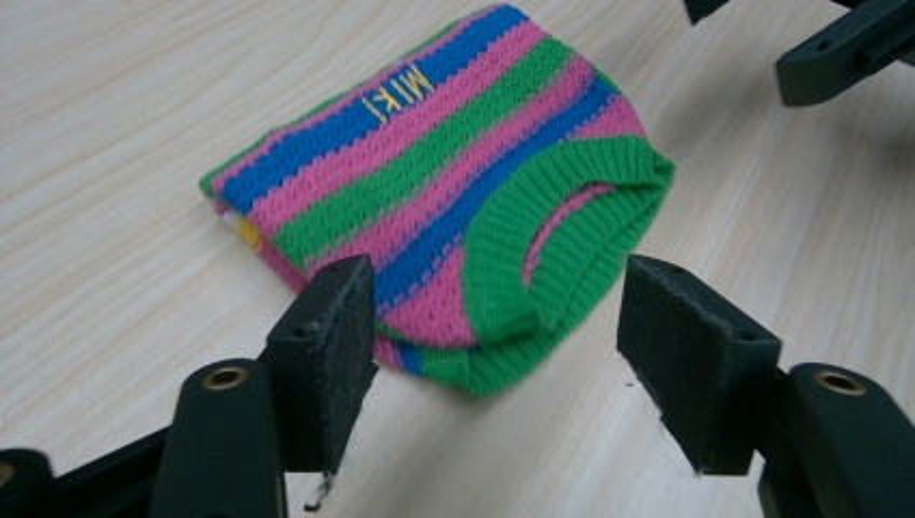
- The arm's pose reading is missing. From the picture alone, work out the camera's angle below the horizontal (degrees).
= 59
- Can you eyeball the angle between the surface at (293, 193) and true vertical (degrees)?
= 83
